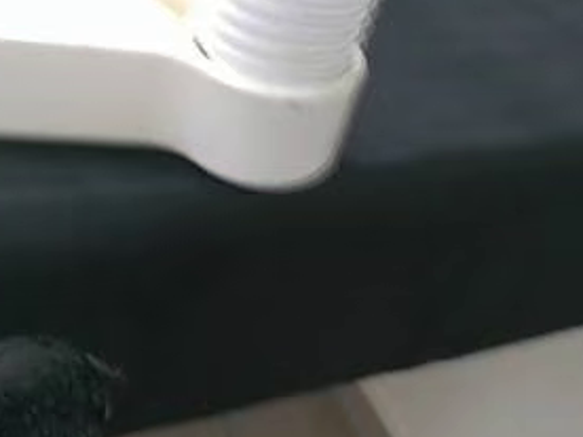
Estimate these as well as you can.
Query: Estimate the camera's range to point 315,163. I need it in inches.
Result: Looks like 9.9 in.
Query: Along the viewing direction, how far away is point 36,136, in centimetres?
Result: That's 24.4 cm.
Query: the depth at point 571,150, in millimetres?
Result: It's about 310 mm away.
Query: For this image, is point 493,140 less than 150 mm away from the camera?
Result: no
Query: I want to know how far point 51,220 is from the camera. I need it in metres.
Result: 0.227 m from the camera.
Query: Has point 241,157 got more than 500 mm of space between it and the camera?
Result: no
